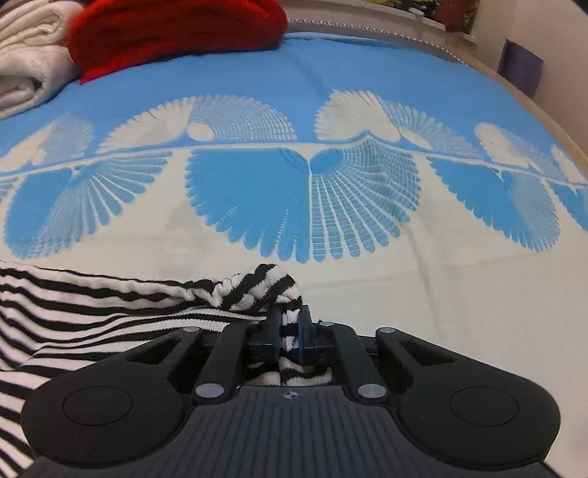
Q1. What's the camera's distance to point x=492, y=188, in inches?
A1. 11.7 in

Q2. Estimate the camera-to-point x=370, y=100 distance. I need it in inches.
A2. 15.6 in

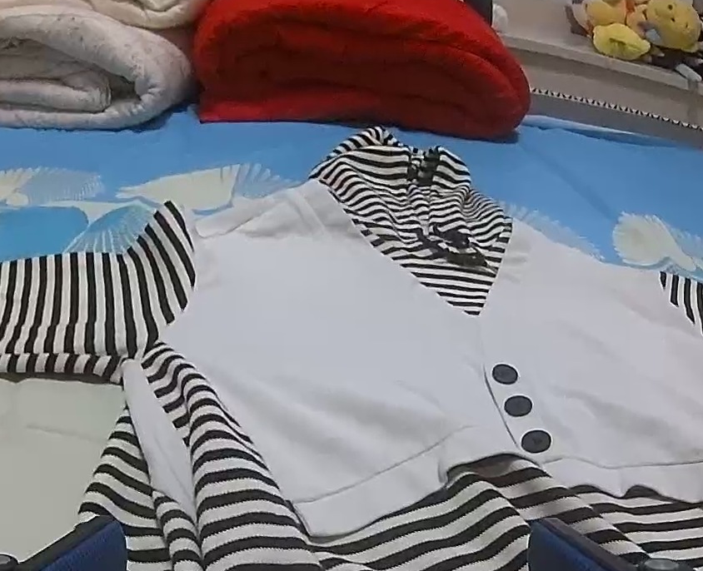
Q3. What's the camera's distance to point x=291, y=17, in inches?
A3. 36.9 in

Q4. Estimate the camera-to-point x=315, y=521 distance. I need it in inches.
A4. 13.0 in

